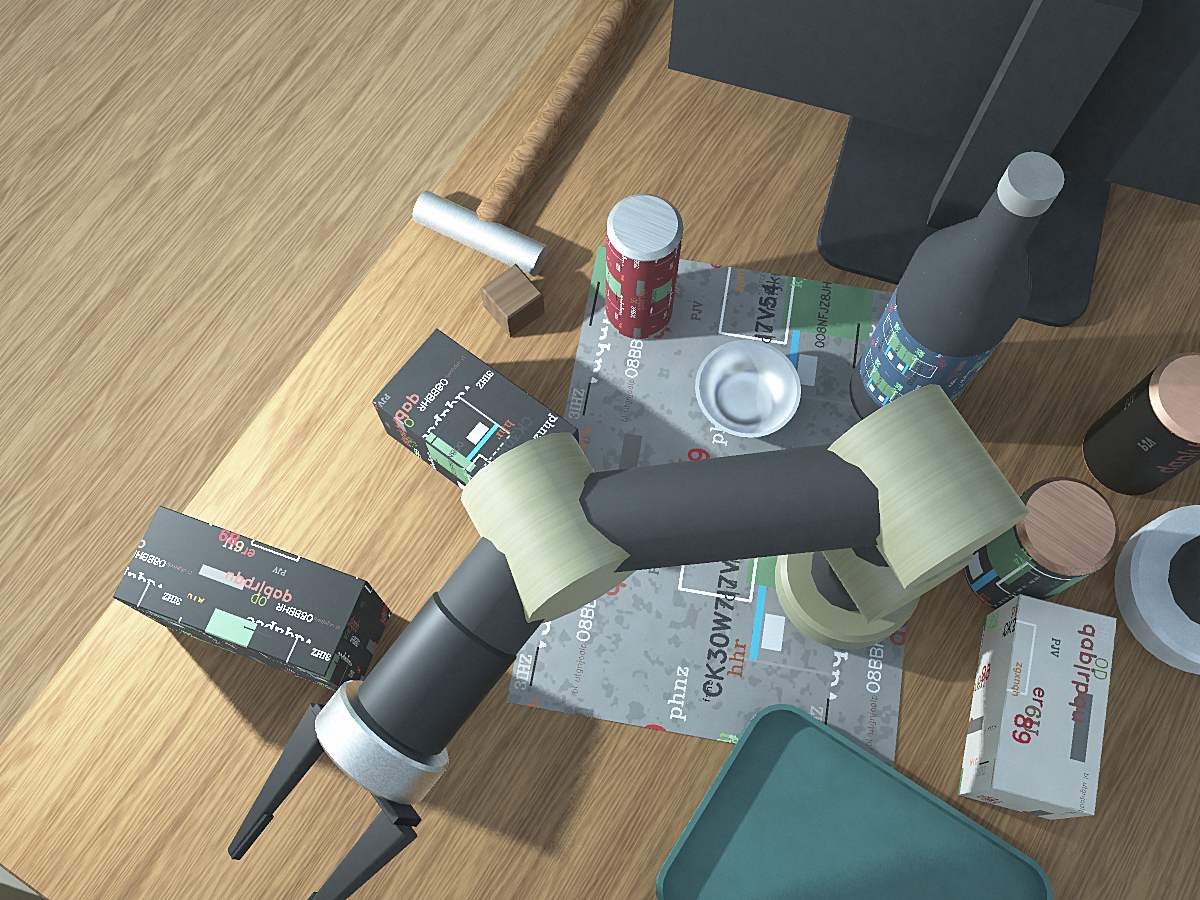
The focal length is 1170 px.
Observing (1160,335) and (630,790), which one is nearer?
(630,790)

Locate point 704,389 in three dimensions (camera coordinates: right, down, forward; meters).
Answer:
(0.080, -0.046, 0.891)

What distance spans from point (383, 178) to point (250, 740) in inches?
41.97

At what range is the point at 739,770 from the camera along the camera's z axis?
2.650ft

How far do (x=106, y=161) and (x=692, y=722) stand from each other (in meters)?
1.332

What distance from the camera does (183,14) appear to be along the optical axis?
70.65 inches

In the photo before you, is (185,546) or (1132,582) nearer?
(185,546)

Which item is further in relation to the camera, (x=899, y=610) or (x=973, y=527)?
(x=899, y=610)

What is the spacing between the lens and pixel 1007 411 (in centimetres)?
90.3

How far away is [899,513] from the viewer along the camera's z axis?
23.94 inches

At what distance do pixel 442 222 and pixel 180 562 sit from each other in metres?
0.341

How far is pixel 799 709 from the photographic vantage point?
81.0 cm

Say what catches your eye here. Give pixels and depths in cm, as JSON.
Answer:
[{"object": "can", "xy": [642, 264], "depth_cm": 80.3}, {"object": "monitor", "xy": [976, 101], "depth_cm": 83.5}]

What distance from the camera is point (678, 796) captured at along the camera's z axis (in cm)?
80.6

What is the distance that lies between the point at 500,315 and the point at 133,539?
0.838 meters

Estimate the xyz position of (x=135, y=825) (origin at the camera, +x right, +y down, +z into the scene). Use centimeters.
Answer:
(-31.7, 25.6, 79.8)

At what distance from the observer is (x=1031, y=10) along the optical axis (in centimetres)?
73.1

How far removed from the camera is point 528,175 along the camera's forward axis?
3.116 feet
